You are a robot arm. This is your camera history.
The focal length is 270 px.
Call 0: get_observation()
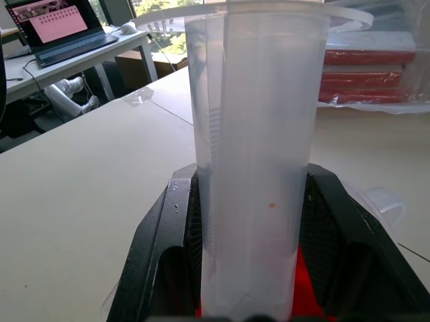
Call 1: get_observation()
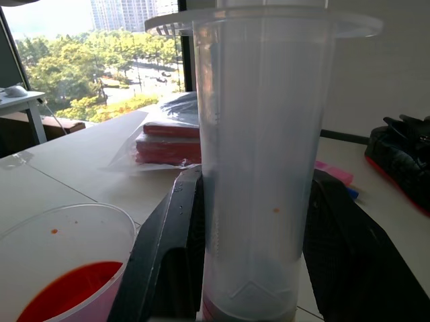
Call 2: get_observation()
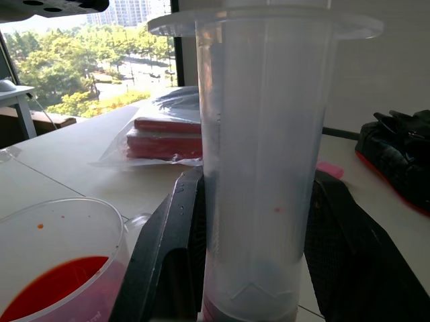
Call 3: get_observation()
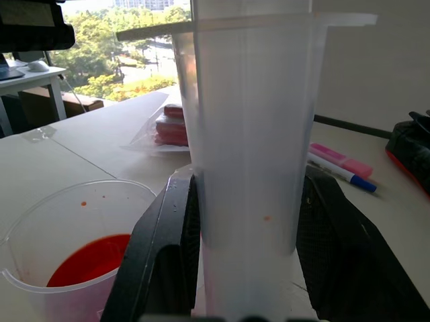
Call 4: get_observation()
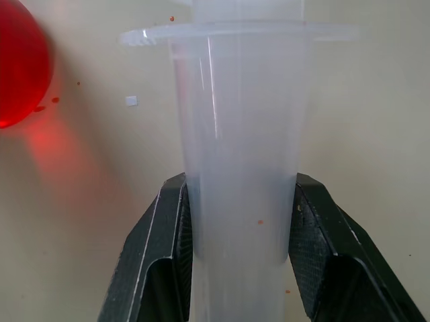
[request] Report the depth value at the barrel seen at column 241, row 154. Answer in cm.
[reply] 6.6
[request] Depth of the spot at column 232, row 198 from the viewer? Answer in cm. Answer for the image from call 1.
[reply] 7.4
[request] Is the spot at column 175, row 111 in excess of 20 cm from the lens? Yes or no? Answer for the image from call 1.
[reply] Yes.
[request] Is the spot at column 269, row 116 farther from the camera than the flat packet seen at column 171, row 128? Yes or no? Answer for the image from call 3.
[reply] No.
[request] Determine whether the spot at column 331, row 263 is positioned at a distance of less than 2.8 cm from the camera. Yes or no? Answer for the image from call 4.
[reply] No.
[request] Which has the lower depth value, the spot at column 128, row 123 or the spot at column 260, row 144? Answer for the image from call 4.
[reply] spot at column 260, row 144
